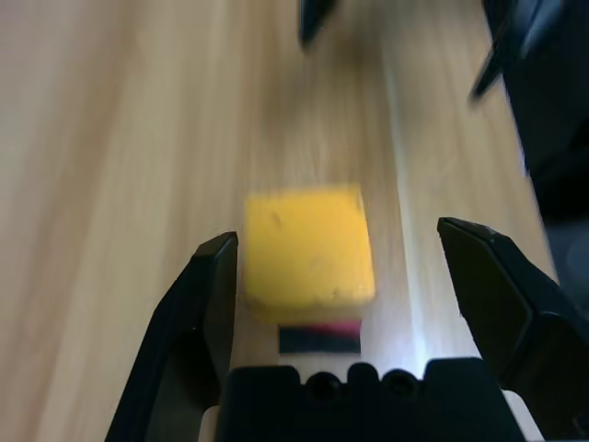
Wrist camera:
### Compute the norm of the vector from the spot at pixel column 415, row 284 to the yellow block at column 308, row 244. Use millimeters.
113 mm

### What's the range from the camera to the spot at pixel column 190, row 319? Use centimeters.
7.9 cm

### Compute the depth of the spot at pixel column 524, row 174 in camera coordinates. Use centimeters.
25.2 cm

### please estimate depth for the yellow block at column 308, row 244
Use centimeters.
14.9 cm

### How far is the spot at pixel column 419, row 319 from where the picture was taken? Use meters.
0.224 m

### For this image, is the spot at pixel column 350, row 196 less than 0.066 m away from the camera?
No

